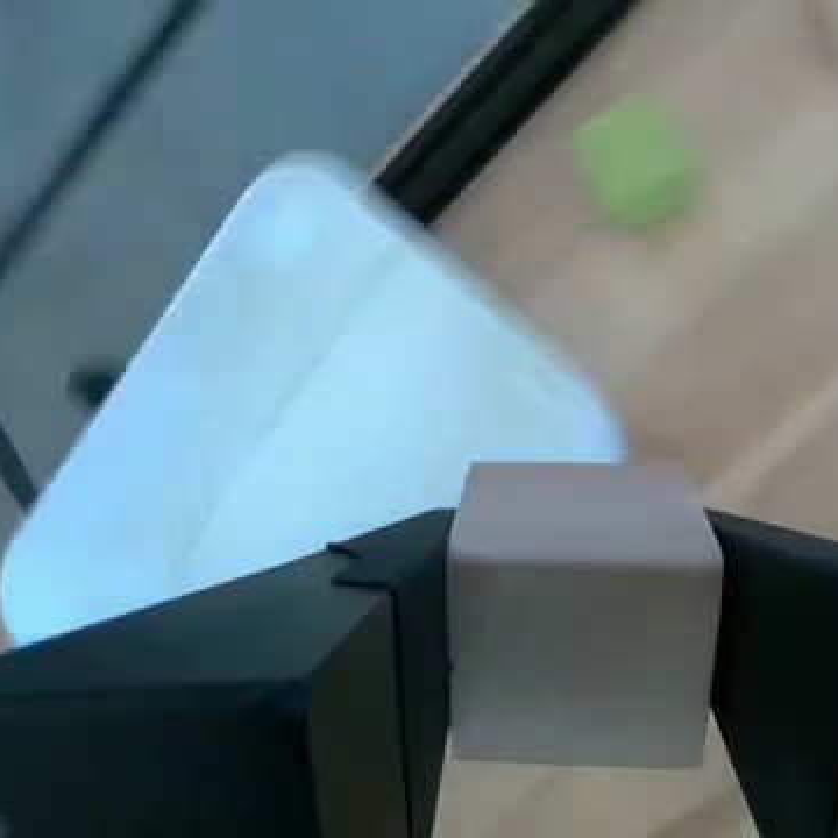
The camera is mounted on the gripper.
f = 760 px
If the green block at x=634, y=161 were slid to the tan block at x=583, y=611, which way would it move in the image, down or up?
down

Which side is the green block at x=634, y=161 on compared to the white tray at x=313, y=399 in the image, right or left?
right

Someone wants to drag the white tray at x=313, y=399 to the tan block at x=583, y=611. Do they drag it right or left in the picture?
right

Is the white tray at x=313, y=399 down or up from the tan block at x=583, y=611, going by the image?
up

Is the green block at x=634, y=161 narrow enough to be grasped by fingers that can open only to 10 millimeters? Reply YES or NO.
NO

